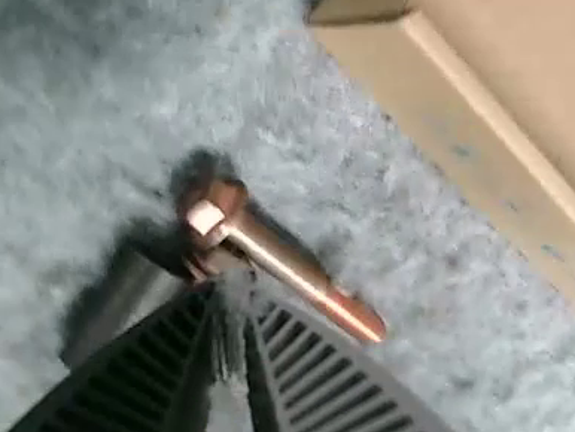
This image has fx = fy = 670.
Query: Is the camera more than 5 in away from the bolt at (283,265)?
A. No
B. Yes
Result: B
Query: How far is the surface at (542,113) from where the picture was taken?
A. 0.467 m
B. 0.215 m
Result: B
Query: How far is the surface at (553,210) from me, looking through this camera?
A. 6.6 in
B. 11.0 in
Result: A
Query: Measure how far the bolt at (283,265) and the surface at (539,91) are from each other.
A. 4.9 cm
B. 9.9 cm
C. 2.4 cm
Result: B
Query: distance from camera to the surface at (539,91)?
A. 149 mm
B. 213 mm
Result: B
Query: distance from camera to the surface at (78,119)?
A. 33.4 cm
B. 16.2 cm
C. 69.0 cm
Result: B
